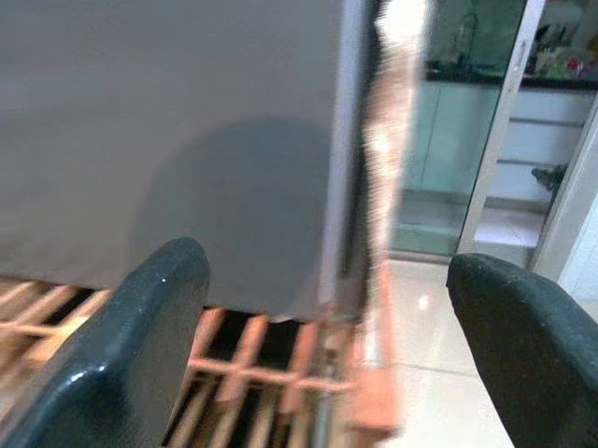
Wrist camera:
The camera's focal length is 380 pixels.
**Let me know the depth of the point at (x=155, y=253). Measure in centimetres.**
About 8.8 cm.

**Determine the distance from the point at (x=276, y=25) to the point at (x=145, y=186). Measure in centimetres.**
About 15.7 cm.

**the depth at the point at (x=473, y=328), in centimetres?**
About 8.9 cm.

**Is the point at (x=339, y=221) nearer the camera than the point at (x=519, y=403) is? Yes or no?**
No.

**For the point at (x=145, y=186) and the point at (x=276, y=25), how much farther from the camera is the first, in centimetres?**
About 7.0 cm.

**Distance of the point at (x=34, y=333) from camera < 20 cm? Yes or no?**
No.

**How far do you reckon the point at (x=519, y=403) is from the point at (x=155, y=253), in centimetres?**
About 8.2 cm.

